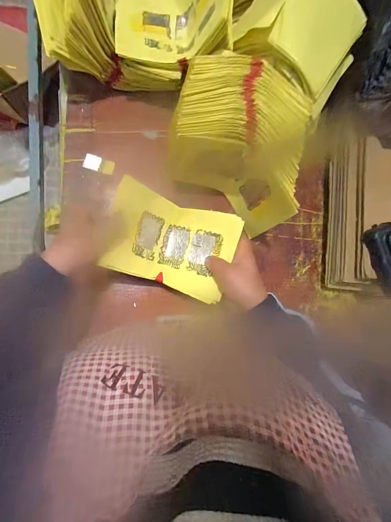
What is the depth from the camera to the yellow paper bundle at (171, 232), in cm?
37.1
